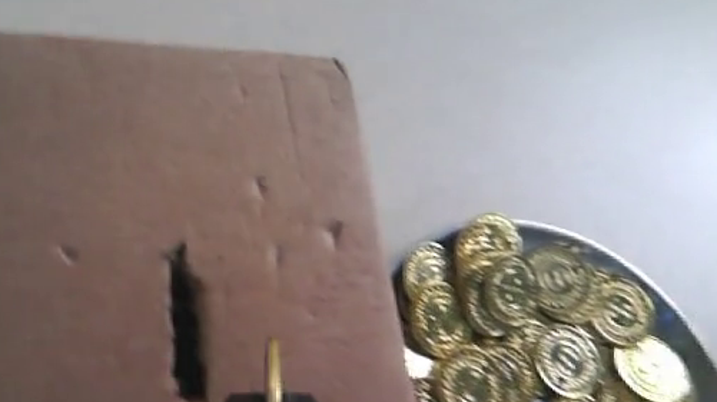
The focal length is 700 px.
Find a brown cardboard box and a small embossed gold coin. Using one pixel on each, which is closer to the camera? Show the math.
Brown cardboard box: pixel (128, 196), depth: about 20.5 cm
Small embossed gold coin: pixel (567, 352), depth: about 33.9 cm
Compare the depths: 20.5 < 33.9
Answer: brown cardboard box
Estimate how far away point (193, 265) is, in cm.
20.3
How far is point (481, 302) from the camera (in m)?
0.33
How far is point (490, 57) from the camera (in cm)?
40.8
